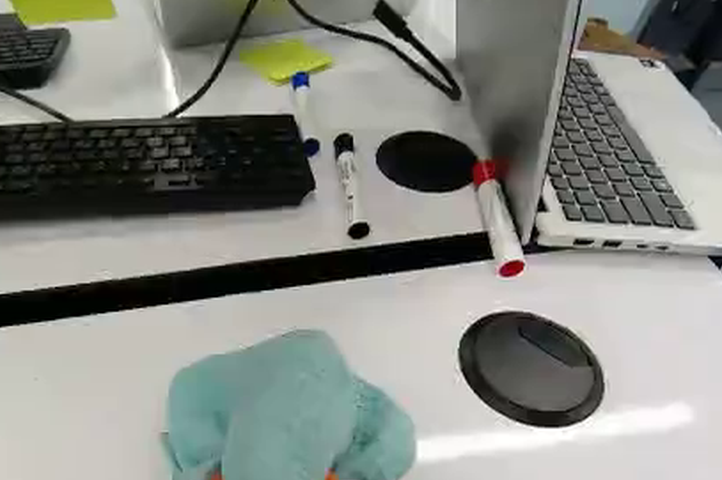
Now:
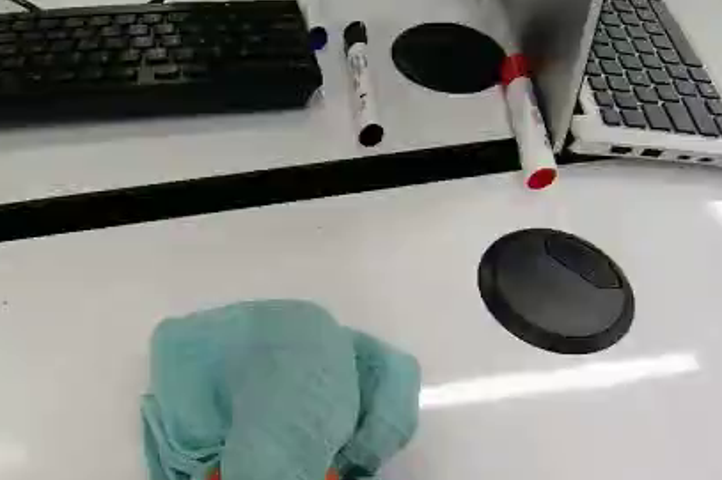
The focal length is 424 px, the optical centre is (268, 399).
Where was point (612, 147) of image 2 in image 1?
[575, 240]
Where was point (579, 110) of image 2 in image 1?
[543, 207]
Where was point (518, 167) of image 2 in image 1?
[491, 257]
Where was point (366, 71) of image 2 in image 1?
[353, 176]
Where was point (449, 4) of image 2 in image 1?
[427, 115]
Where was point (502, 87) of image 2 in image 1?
[475, 188]
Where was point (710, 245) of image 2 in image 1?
[671, 324]
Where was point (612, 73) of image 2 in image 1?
[573, 173]
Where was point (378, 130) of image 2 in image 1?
[365, 227]
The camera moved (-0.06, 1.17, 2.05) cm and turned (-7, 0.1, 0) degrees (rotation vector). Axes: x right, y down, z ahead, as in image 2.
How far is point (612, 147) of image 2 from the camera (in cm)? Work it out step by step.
Match in image 1: (575, 240)
Lens distortion: too large to triangulate
Estimated depth ≈ 27.6 cm
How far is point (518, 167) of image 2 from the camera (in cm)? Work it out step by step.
Match in image 1: (491, 257)
Lens distortion: small
Corrected for the turn = (491, 257) rotated by (7, -0.1, 0) degrees = (501, 197)
Parallax in y = 197 − 167 = 30 px
Pixels from centre = 197 − 399 = -202 px
Depth = (focal length × move down − pixels from centre × move ahead) ÷ parallax = (424 × 1.17 − (-202) × 2.05) ÷ 30 = (496.08 − (-414.1)) ÷ 30 = 910.18 ÷ 30 = 30.3 cm
